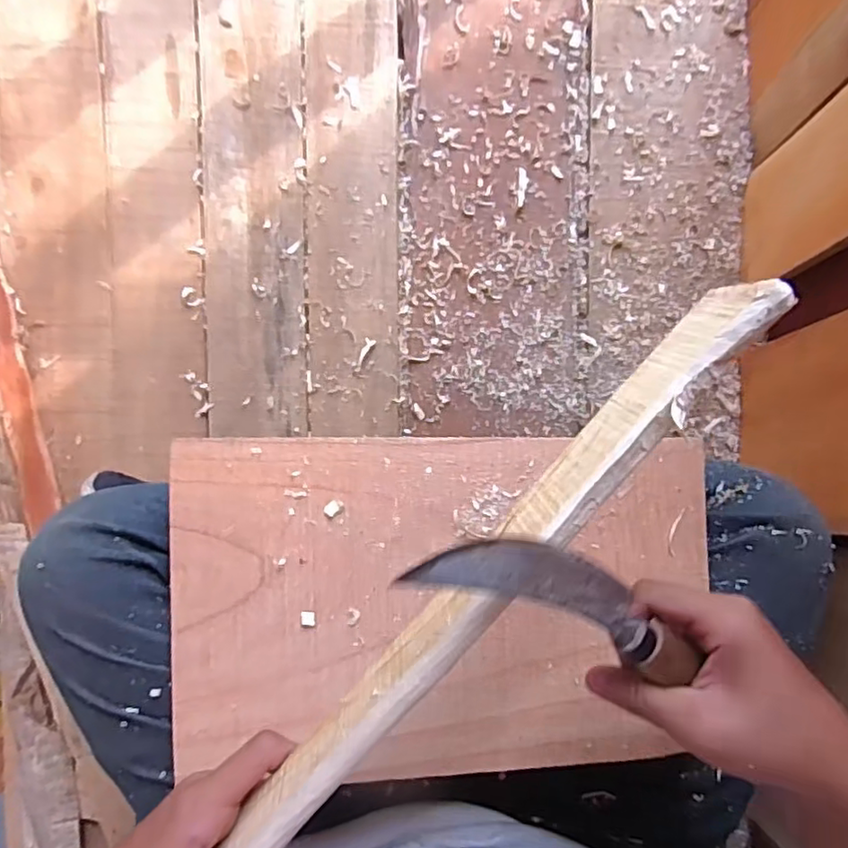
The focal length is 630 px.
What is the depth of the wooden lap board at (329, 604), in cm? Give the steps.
Edge pixels: (170, 584), (705, 584)
Physical size ~ 32.5 cm
Apparent size = 705 - 170 = 535 px
Depth = focal length * physical size / apparent size = 630 * 32.5 / 535 = 38.3 cm
